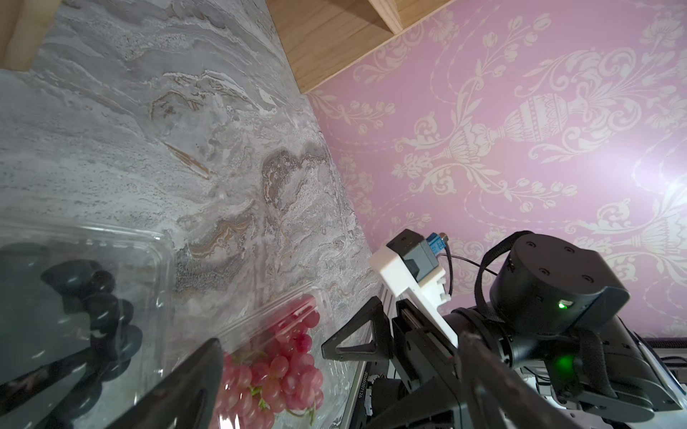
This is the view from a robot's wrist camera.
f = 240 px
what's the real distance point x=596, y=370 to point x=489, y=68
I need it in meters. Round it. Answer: Best guess: 0.46 meters.
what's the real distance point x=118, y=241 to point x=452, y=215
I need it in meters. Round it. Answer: Best guess: 0.59 meters.
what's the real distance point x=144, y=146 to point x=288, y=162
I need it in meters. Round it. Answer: Best guess: 0.20 meters.
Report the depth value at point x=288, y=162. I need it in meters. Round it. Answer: Looks like 0.40 meters.
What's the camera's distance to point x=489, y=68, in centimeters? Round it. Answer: Its depth is about 45 centimeters.
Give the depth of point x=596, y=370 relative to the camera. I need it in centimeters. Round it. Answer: It's roughly 18 centimeters from the lens.
